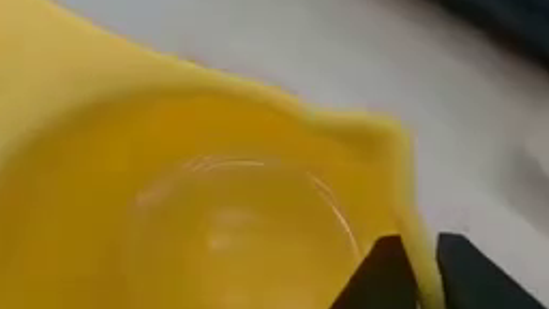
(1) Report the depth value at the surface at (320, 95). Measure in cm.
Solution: 24.5 centimeters
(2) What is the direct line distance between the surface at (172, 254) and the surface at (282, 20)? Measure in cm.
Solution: 13.9 centimeters
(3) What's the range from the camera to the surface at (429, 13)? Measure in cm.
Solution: 25.2 centimeters
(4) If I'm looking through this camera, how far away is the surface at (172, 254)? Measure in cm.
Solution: 13.9 centimeters
